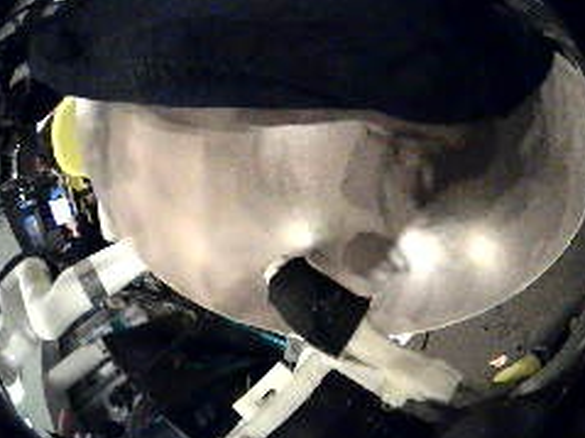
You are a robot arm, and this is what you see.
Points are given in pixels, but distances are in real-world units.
Q1. Straight-line distance, the spot at pixel (358, 221) to the spot at pixel (363, 135)? Reply in plain English.
A1. It comes to 4 centimeters.

Q2. Between the spot at pixel (189, 162) and the spot at pixel (331, 192), how far is it? Reply in plain English.
A2. approx 10 centimeters

Q3. Need depth of the spot at pixel (363, 135) from the camera. Reply in plain English.
A3. Roughly 7 centimeters from the viewpoint.

Q4. Find out if the spot at pixel (331, 192) is farther than 5.2 centimeters from the camera
Answer yes or no.
A4. yes

Q5. What distance is the spot at pixel (334, 135) from the camera at? Reply in plain English.
A5. 7 centimeters, roughly.

Q6. As seen in the photo, which lies farther from the camera: the spot at pixel (209, 255) or the spot at pixel (358, 221)? Reply in plain English.
A6. The spot at pixel (209, 255), by depth.

Q7. Depth to the spot at pixel (138, 196), please. Reply in plain English.
A7. 16 centimeters or so.

